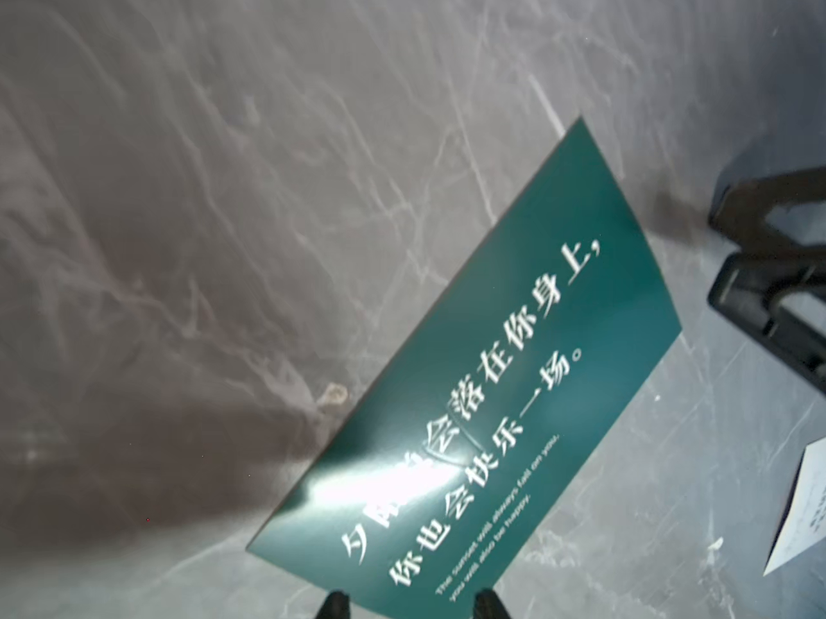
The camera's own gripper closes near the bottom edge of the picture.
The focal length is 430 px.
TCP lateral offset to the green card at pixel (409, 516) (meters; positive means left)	+0.002
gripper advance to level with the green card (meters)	0.039
